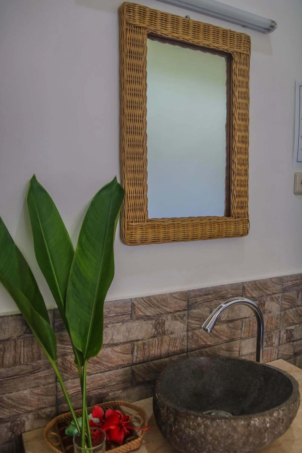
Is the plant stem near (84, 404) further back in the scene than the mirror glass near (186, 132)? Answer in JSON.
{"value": false}
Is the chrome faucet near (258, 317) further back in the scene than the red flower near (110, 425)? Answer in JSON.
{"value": true}
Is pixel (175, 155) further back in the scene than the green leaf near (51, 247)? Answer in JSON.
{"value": true}
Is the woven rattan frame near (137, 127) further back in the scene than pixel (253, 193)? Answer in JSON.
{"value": false}
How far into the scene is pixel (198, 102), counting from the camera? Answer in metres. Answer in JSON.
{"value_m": 1.437}
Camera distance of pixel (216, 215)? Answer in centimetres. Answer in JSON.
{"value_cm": 148.5}
